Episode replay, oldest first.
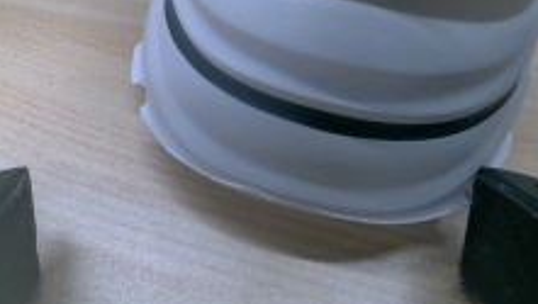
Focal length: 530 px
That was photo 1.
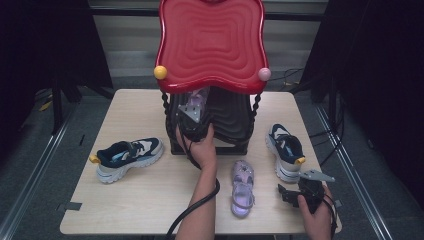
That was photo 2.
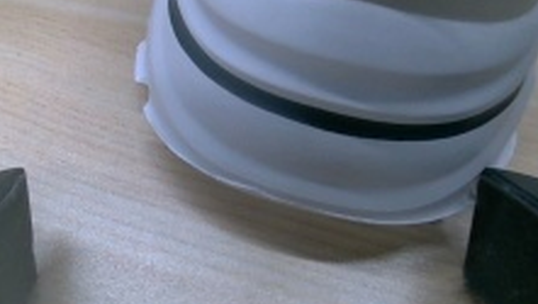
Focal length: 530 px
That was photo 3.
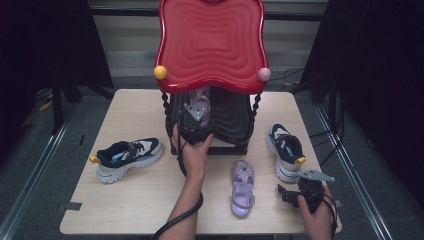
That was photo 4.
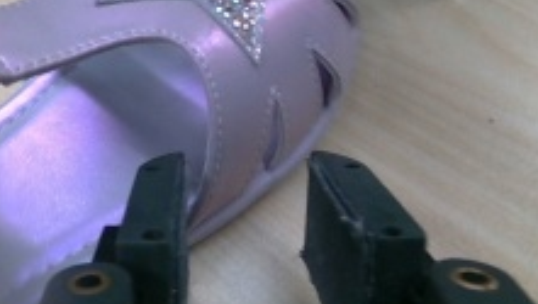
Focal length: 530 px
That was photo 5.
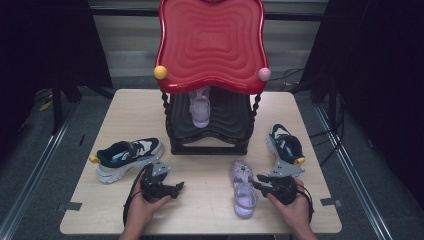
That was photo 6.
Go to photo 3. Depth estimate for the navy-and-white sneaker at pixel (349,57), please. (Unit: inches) 3.3 inches.
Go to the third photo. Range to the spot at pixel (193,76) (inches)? 3.7 inches.
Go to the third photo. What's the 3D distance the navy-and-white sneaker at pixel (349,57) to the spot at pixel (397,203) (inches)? 1.2 inches.
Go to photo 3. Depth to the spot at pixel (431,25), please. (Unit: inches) 3.3 inches.
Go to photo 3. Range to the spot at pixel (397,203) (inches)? 3.9 inches.
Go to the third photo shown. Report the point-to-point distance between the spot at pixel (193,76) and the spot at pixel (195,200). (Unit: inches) 1.1 inches.
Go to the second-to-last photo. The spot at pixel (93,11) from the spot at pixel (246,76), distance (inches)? 1.3 inches.
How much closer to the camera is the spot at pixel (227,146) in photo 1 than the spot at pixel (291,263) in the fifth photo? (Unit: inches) 1.2 inches.
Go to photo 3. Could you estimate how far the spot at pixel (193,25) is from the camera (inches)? 3.6 inches.
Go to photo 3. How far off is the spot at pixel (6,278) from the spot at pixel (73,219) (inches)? 1.2 inches.
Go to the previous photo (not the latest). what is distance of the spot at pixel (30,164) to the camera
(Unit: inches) 4.8 inches.
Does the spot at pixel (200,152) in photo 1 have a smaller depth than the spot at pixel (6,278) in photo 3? No.
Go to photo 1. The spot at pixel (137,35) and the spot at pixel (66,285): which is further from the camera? The spot at pixel (137,35).
